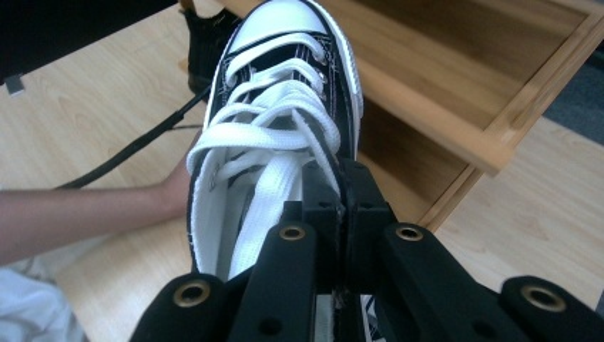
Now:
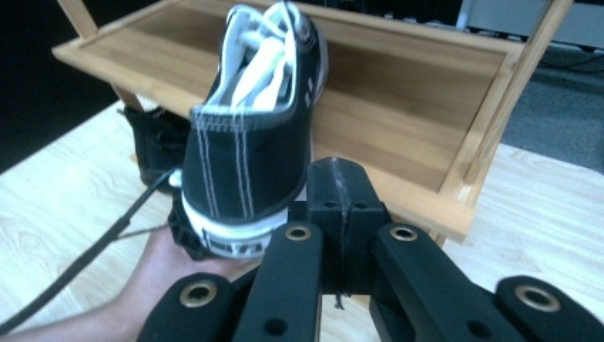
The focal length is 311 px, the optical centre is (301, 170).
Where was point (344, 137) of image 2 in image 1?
[403, 68]
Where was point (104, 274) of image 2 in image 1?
[148, 163]
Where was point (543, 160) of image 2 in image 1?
[585, 142]
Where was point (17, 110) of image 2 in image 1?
[69, 0]
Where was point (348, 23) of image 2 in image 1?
out of view
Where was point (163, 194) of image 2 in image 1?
[206, 104]
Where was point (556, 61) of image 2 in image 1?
out of view
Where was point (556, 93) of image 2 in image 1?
out of view
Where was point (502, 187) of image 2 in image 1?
[534, 159]
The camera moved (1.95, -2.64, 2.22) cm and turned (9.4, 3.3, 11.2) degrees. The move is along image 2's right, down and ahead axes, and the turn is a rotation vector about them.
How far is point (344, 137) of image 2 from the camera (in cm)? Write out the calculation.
In image 1: (403, 68)
Lens distortion: small
With the camera's turn undone = (403, 68) rotated by (-9.4, -3.3, -11.2) degrees = (364, 108)
Parallax in y = 108 - 137 = -29 px
Pixels from centre = 108 - 170 = -62 px
Depth = (focal length * move down - pixels from centre * move ahead) / parallax = (311 * (-2.64) - (-62) * 2.22) / (-29) = (-821.04 - (-137.64)) / (-29) = -683.4 / (-29) = 23.6 cm
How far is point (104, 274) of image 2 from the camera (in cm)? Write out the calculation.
In image 1: (148, 163)
Lens distortion: small
With the camera's turn undone = (148, 163) rotated by (-9.4, -3.3, -11.2) degrees = (129, 248)
Parallax in y = 248 - 274 = -26 px
Pixels from centre = 248 - 170 = 78 px
Depth = (focal length * move down - pixels from centre * move ahead) / parallax = (311 * (-2.64) - 78 * 2.22) / (-26) = (-821.04 - 173.16) / (-26) = -994.2 / (-26) = 38.2 cm
